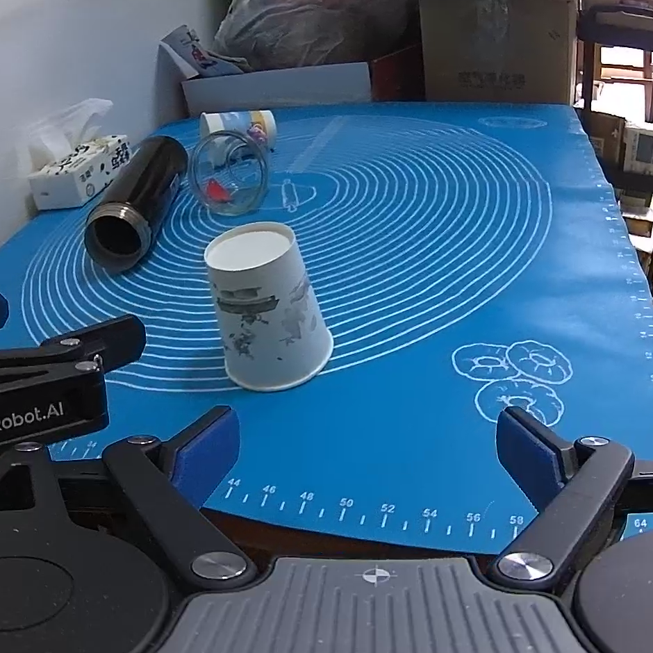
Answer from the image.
[request] Is the tissue box at pixel (x=71, y=182) located up or down from the white cup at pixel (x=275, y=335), as seen in the picture?
[reply] up
[request] To be horizontally centred in the wrist-camera photo, does the tissue box at pixel (x=71, y=182) need to move right or left?
[reply] right
[request] Imagine someone sliding the tissue box at pixel (x=71, y=182) over to the white cup. Right or left, in the image?
[reply] right
[request] Please say whether the white cup is narrow enough for gripper fingers that open to 10 centimetres. Return a boolean.
[reply] true
[request] Is the white cup farther from the camera or closer to it than the tissue box at pixel (x=71, y=182)?
[reply] closer
